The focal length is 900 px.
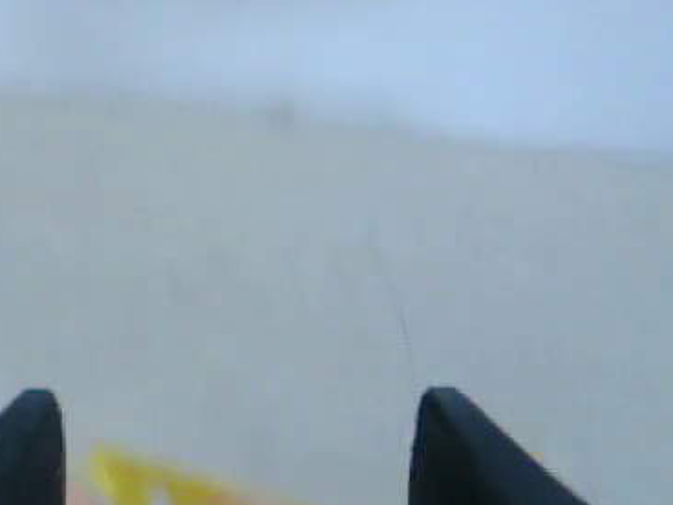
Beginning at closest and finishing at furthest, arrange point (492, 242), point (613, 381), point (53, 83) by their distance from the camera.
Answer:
point (613, 381)
point (492, 242)
point (53, 83)

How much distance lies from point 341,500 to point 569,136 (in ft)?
0.75

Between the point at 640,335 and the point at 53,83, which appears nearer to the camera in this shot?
the point at 640,335

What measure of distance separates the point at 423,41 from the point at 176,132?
15.1 centimetres

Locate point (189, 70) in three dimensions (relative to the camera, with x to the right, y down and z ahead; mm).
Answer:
(-82, -102, 496)

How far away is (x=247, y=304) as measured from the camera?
0.39 m

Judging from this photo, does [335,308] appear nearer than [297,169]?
Yes

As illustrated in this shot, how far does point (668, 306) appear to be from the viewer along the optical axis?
371 millimetres

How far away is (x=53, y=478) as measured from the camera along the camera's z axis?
0.11m

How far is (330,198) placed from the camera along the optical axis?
0.45 metres

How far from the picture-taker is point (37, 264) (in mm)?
419

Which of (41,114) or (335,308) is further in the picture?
(41,114)

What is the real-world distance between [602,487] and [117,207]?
10.35 inches

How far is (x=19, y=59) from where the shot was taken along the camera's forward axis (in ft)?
1.74

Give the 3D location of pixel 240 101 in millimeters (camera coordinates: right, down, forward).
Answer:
(-54, -85, 499)

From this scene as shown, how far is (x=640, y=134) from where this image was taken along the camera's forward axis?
1.440 ft

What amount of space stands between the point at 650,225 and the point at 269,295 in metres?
0.17

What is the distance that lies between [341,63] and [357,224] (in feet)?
0.30

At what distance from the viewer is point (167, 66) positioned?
500 mm

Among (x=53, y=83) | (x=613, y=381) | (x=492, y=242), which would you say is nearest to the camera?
(x=613, y=381)

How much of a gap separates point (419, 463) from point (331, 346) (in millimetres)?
246

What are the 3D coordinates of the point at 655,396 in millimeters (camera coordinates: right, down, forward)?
(111, 50, 335)

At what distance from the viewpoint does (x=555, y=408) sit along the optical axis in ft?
1.10
